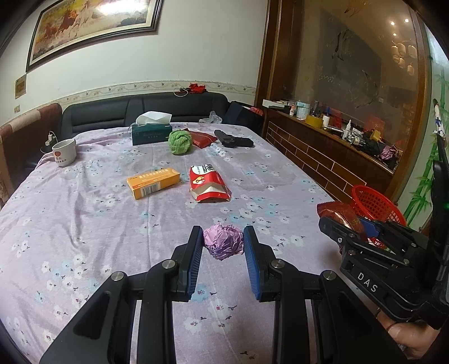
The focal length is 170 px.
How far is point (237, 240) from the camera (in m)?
0.107
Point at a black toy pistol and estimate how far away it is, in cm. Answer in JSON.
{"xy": [233, 142], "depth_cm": 57.6}
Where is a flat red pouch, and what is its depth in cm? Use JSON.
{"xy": [203, 138], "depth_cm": 56.8}
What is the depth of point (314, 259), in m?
0.225
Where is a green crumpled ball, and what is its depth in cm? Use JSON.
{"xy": [179, 142], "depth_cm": 46.4}
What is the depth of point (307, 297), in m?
0.062
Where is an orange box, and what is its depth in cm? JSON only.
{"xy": [153, 182], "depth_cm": 30.9}
